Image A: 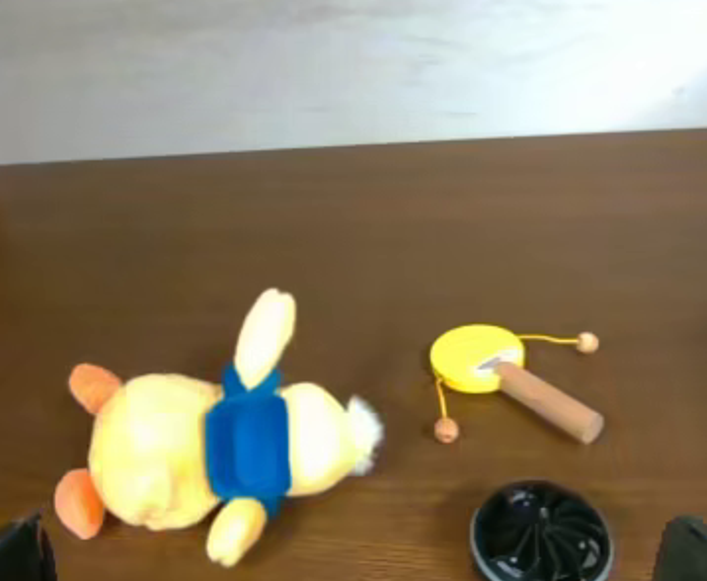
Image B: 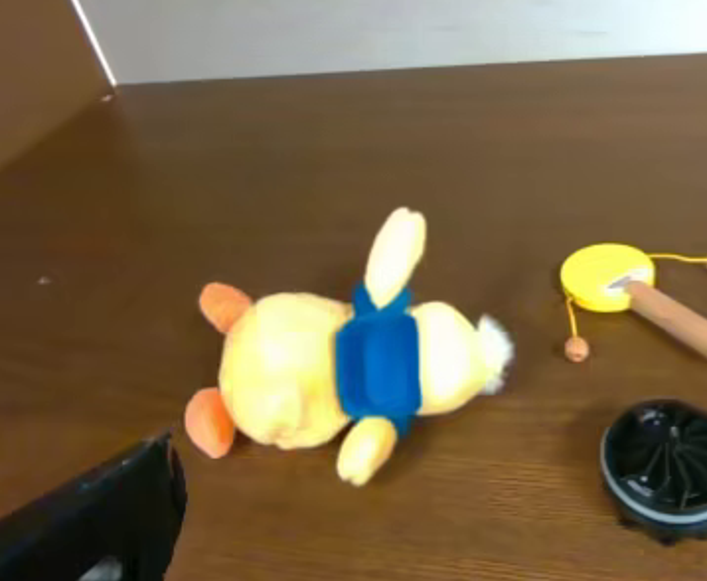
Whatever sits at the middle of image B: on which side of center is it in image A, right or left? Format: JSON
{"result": "left"}
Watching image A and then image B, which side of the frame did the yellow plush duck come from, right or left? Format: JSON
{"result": "left"}
